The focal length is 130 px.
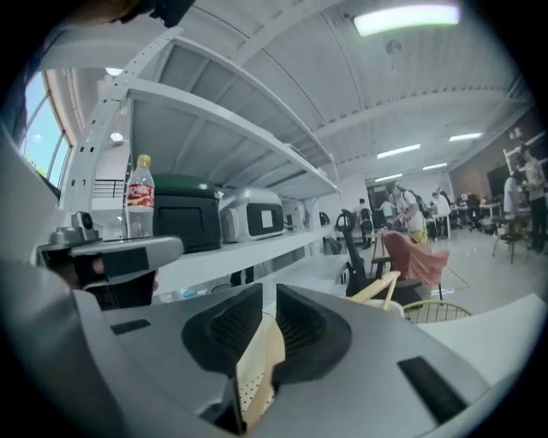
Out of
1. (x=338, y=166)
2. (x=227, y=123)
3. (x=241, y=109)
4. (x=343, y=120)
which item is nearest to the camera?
(x=227, y=123)

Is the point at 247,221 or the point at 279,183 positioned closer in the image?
the point at 247,221

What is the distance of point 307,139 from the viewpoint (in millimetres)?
1044

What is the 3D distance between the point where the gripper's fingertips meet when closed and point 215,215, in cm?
33.2

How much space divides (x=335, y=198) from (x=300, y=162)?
4591mm

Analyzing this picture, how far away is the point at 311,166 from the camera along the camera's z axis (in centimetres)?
77.4

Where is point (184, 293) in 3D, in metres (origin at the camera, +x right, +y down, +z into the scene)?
(-1.242, 1.034, 1.494)

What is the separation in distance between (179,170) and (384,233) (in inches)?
75.23

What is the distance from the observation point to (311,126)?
2089 mm

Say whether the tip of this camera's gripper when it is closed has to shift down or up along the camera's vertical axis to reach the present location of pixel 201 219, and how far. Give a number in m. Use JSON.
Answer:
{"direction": "up", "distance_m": 0.059}

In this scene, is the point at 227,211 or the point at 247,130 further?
the point at 227,211

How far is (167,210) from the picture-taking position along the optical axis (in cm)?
28.1

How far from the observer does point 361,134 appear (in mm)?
2265

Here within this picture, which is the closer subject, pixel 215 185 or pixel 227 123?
pixel 227 123

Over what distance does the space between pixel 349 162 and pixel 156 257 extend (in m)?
4.722

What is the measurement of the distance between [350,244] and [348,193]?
15.084 feet

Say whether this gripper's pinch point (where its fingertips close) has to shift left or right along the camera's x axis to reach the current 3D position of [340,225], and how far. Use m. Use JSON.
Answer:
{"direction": "right", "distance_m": 0.537}

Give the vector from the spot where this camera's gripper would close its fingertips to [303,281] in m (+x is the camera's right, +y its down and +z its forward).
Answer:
(0.265, 0.431, 0.872)

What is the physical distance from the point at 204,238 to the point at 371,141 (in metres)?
4.029

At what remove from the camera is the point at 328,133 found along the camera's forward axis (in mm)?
2076

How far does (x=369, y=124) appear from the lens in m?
1.902

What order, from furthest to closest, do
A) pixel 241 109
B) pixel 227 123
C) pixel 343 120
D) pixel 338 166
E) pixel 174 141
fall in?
pixel 338 166
pixel 343 120
pixel 241 109
pixel 174 141
pixel 227 123

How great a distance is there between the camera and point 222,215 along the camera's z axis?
544mm

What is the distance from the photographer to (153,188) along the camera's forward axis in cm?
22.4

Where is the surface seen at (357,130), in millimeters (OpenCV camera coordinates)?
(1842, -1959, 2137)

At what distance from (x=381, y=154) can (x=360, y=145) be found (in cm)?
58.0

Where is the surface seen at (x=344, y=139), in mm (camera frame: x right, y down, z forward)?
(1718, -1926, 2515)
